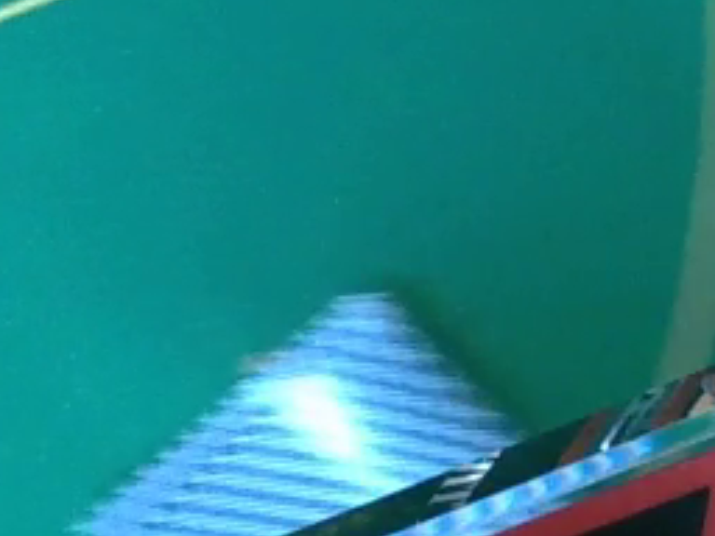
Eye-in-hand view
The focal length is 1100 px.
When the spot at pixel (465, 157) and the spot at pixel (573, 462) are compared by distance to the camera, the closer is the spot at pixel (573, 462).
The distance between the lens and the spot at pixel (428, 196) is 0.175 metres.
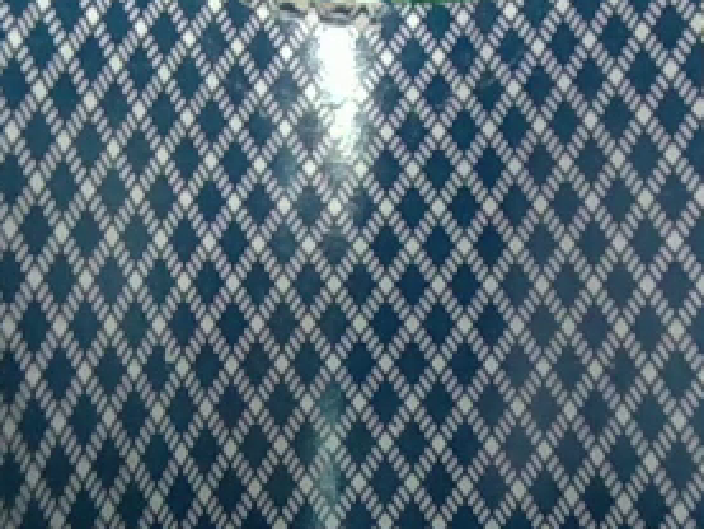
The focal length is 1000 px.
The distance between the lens and the spot at pixel (303, 321) is 0.072 metres.
